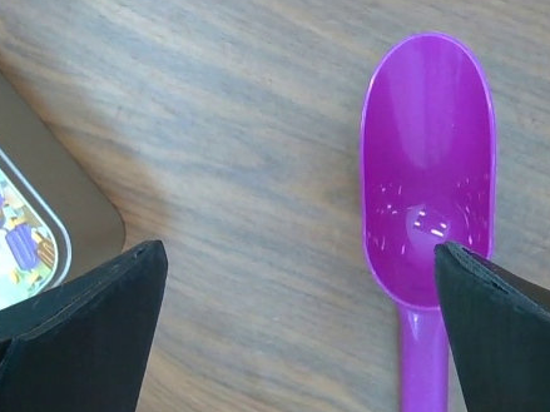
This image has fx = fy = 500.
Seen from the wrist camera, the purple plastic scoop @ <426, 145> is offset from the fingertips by 58 mm right.
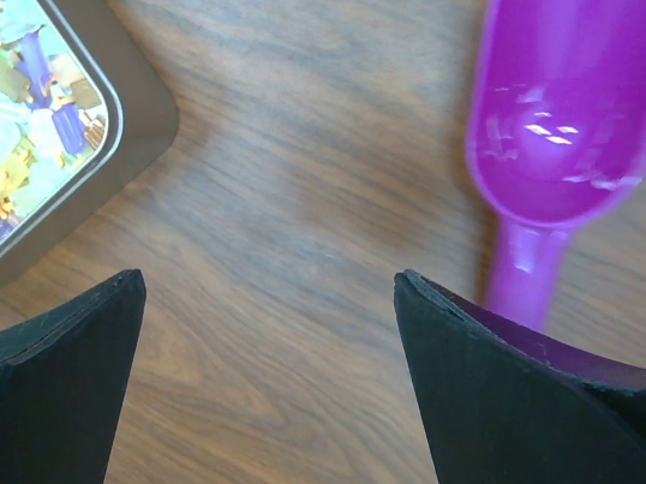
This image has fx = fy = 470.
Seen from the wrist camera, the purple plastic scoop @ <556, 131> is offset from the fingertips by 115 mm right.
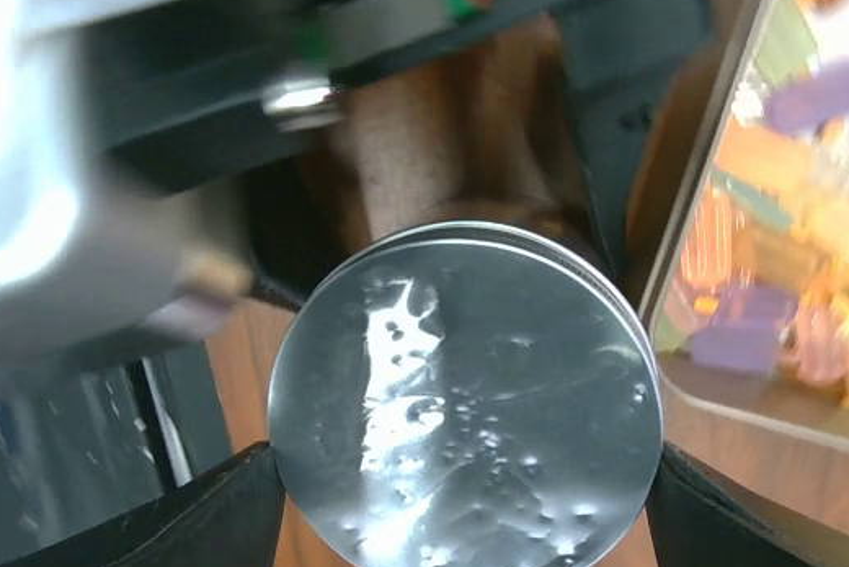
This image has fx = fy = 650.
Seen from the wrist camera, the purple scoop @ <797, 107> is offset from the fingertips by 96 mm right.
